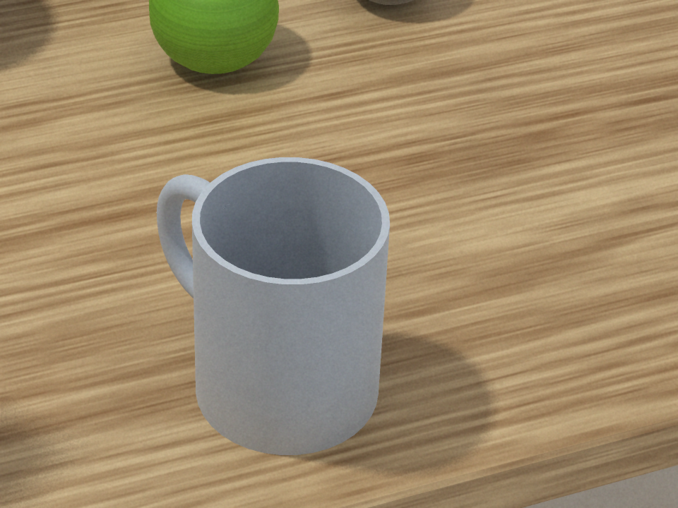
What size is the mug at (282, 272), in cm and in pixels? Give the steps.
Actual span ≈ 11.8 cm
Edge pixels: (261, 159), (317, 451)
Apparent span = √((317 - 261)² + (451 - 159)²) = 297 px
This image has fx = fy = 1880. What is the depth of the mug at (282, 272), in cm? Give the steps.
Depth = focal length · actual span / apparent span = 1880 · 11.8 / 297 = 74.7 cm
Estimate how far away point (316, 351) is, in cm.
71.2
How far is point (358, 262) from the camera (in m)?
0.698
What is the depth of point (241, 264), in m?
0.769
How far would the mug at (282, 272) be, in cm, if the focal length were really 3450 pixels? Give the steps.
Depth = focal length · actual span / apparent span = 3450 · 11.8 / 297 = 137.1 cm
